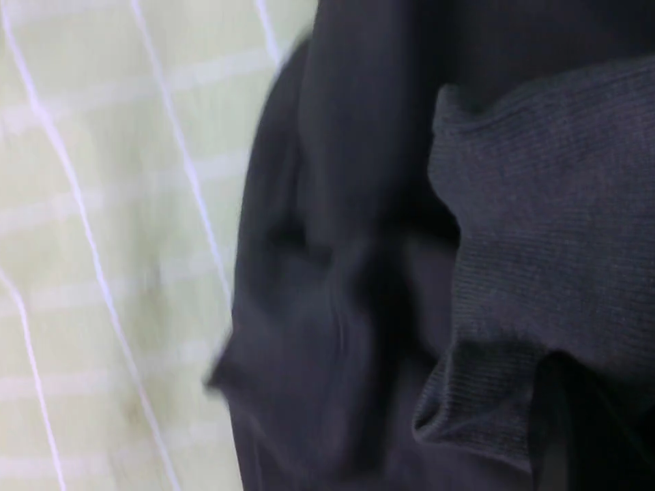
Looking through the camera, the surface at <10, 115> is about 25 cm away.
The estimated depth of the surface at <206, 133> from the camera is 25 cm.
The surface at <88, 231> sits 26 cm from the camera.
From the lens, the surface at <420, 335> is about 21 cm away.
